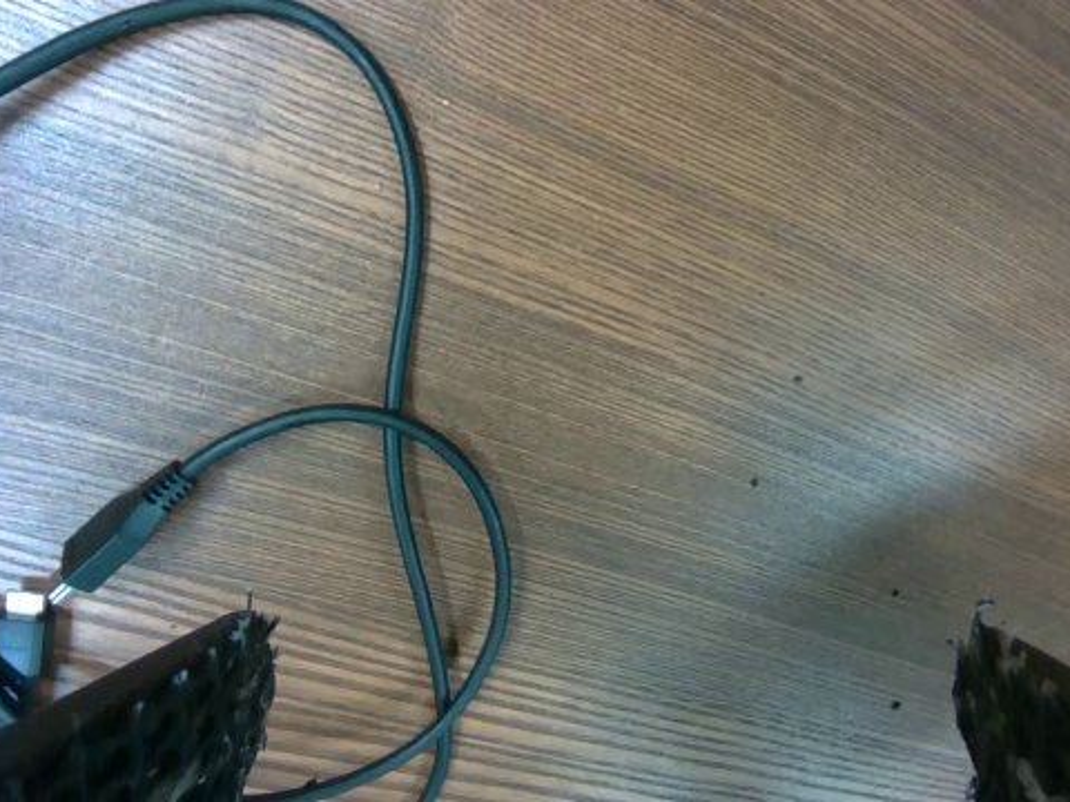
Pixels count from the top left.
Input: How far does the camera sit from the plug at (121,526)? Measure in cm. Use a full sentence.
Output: In this image, the depth of the plug at (121,526) is roughly 20.7 centimetres.
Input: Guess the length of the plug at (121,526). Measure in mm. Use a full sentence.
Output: In real life, the plug at (121,526) is about 46 millimetres long.
